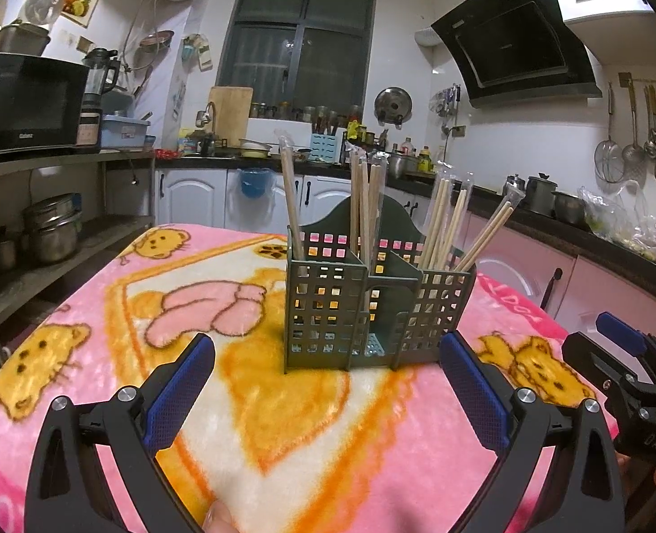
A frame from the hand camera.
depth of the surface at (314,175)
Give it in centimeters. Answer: 142.3 cm.
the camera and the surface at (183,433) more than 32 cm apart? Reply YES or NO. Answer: NO.
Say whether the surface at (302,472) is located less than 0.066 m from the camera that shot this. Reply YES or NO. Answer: NO.
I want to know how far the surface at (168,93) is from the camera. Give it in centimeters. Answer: 131.7 cm.
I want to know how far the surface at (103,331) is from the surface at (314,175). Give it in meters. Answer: 1.333 m.
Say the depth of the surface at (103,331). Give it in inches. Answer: 9.0 in.
